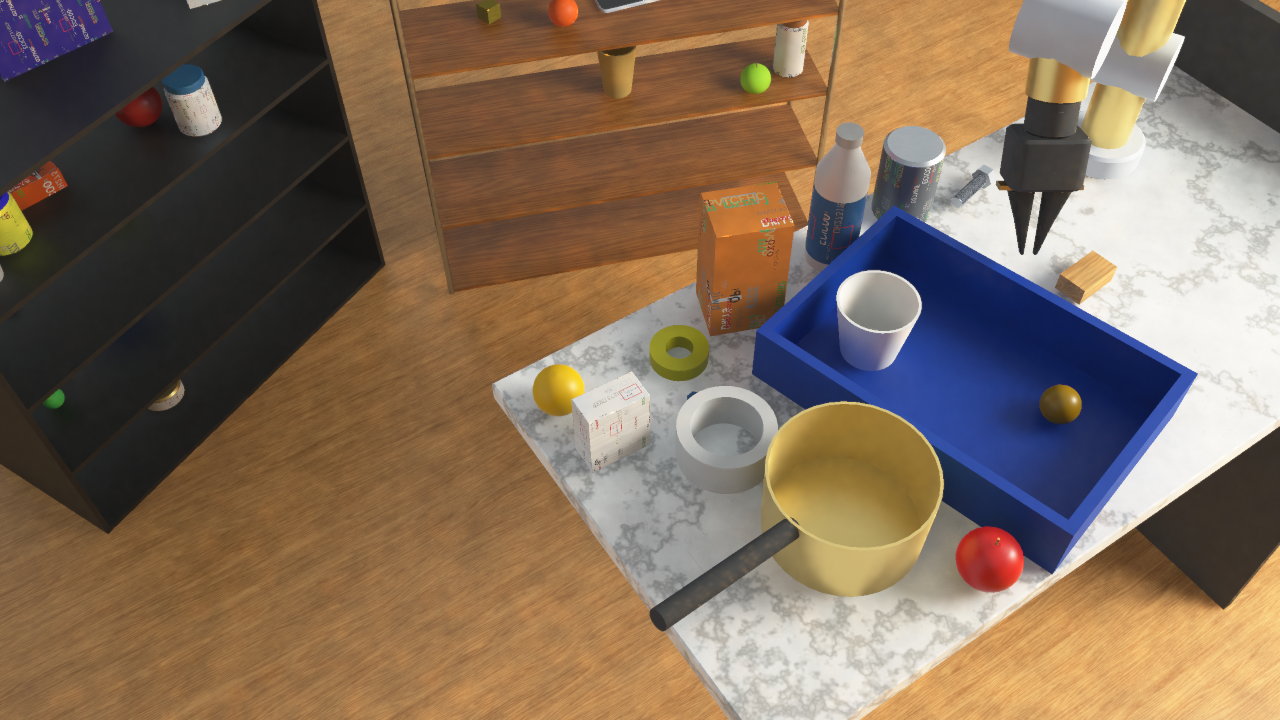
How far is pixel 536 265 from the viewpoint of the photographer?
260.9 centimetres

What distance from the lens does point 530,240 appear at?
104.65 inches

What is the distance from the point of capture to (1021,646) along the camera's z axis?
2.032 meters

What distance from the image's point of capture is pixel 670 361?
4.265 ft

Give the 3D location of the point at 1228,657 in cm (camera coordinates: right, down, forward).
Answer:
(102.1, 51.6, 201.6)

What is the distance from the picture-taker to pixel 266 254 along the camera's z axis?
237.6 cm

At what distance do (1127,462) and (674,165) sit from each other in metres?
1.535

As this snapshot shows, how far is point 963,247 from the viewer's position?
1.329 meters

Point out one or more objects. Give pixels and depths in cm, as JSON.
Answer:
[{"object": "cup", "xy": [877, 312], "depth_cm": 132.8}]

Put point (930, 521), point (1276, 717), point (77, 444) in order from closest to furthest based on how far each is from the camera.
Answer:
point (930, 521)
point (1276, 717)
point (77, 444)

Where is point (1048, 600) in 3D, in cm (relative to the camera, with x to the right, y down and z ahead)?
(73.4, 43.2, 208.7)

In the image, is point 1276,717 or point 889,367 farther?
point 1276,717

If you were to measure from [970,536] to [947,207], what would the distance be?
0.514 metres

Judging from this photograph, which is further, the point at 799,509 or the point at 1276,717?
the point at 1276,717

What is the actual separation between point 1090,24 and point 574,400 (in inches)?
24.70

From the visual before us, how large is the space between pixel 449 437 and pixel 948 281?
1.237 m

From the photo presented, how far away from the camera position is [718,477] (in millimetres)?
1189

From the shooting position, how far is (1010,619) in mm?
2065
